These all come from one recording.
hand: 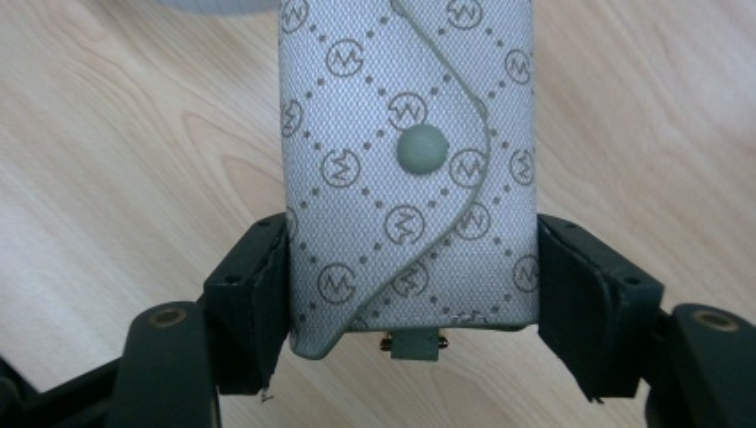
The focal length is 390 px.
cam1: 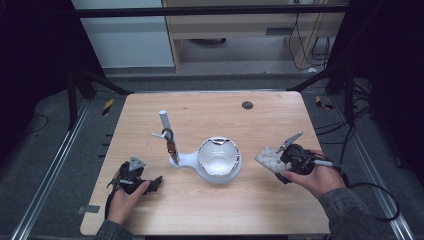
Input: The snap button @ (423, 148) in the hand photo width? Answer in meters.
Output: Approximately 0.011 m.
